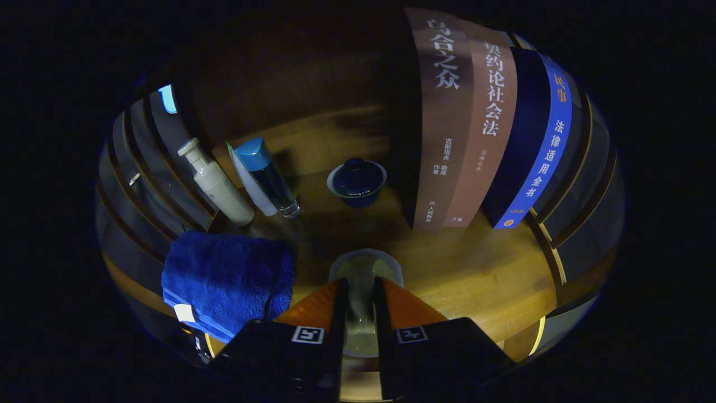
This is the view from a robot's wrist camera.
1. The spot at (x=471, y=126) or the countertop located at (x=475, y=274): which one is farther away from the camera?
That's the countertop located at (x=475, y=274).
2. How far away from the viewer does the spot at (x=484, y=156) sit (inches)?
Around 4.6 in.
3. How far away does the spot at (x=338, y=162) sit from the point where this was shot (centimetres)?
It's roughly 32.3 cm from the lens.
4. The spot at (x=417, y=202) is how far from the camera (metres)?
It's 0.173 m away.
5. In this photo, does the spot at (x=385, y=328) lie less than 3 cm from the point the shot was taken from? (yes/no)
no
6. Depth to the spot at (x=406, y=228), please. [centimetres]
It's about 22.1 cm away.
